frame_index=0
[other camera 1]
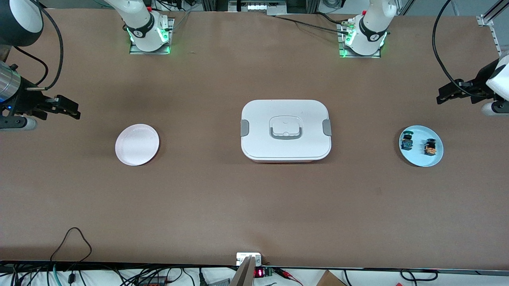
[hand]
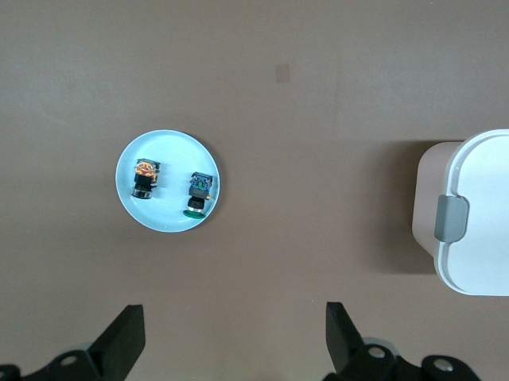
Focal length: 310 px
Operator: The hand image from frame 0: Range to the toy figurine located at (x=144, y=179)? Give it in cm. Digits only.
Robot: 53.5
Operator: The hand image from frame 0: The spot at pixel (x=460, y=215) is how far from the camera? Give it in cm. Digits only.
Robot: 41.3
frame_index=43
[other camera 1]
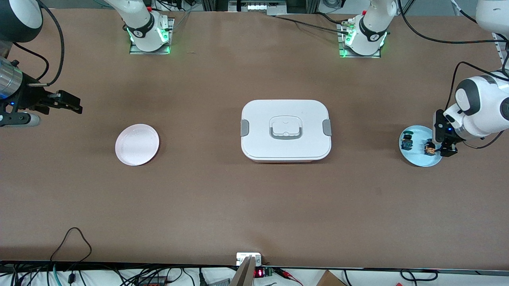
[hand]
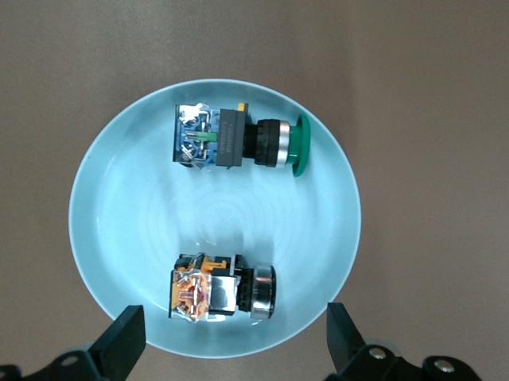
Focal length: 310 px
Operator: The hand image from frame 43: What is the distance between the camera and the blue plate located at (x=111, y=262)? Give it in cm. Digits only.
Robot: 20.9
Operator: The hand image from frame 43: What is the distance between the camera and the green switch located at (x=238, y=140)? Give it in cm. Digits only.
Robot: 17.6
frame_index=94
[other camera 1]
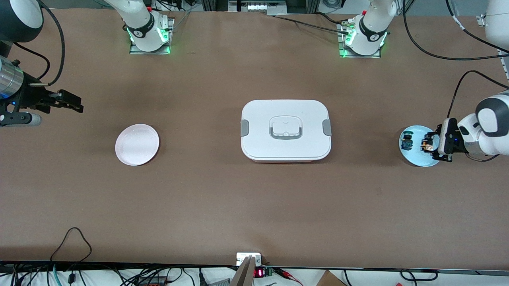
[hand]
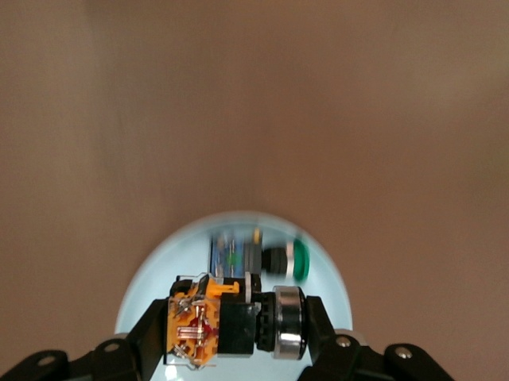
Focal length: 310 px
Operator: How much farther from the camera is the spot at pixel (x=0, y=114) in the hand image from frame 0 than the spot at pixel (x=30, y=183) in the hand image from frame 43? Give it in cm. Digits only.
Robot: 34.1
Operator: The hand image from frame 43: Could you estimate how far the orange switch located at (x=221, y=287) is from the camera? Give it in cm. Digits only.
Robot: 19.3
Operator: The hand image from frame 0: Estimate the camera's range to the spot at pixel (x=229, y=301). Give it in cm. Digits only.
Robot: 61.2
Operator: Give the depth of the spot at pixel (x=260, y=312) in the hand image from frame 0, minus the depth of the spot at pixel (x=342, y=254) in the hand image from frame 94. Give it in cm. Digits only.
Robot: 33.0
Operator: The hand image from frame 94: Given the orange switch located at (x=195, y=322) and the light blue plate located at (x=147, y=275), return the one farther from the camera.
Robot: light blue plate
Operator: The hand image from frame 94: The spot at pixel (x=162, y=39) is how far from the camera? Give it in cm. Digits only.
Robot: 28.0
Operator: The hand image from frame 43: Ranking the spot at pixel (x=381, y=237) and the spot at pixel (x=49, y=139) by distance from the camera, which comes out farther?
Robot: spot at pixel (x=381, y=237)
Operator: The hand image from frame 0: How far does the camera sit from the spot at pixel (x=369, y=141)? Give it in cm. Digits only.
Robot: 54.4
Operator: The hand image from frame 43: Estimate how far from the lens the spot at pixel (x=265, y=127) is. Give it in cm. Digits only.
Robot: 17.9
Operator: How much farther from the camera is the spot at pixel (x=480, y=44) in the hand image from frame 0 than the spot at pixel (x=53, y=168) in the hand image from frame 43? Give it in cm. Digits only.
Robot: 31.0
